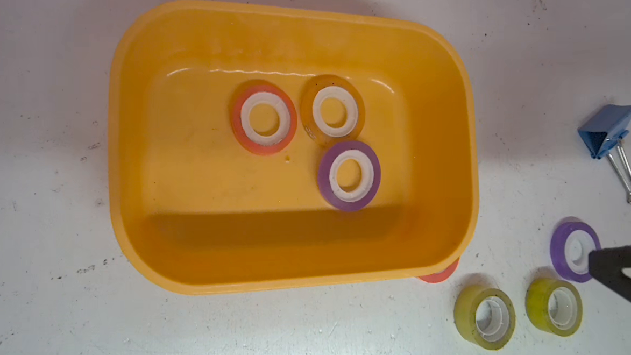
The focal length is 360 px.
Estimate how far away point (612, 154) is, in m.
0.371
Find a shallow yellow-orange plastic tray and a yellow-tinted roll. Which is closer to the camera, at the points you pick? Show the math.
Shallow yellow-orange plastic tray: at (225, 220), depth ≈ 27.8 cm
Yellow-tinted roll: at (483, 312), depth ≈ 31.6 cm
Comparison: 27.8 < 31.6
Answer: shallow yellow-orange plastic tray
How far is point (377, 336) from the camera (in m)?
0.301
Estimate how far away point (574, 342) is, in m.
0.347
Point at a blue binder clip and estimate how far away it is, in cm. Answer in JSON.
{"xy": [602, 133], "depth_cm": 35.6}
